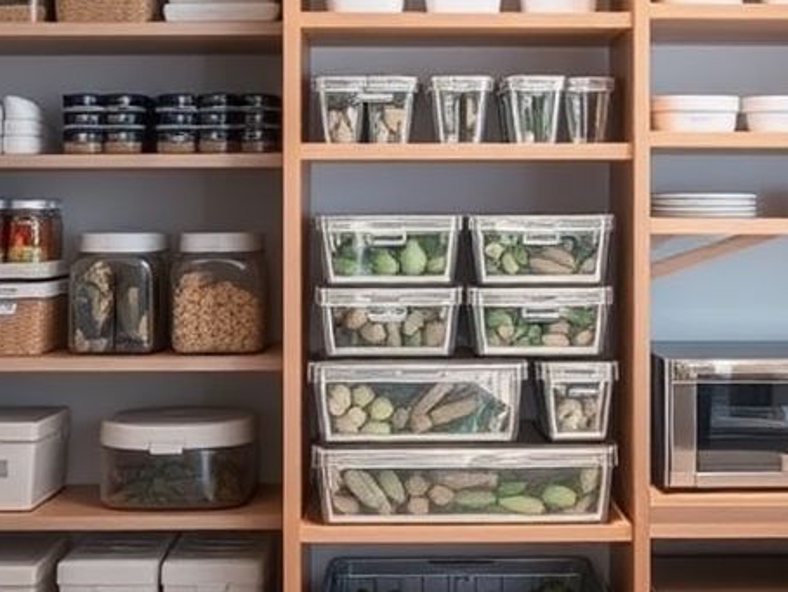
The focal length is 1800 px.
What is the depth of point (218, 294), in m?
3.047
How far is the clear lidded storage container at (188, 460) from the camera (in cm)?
305.7
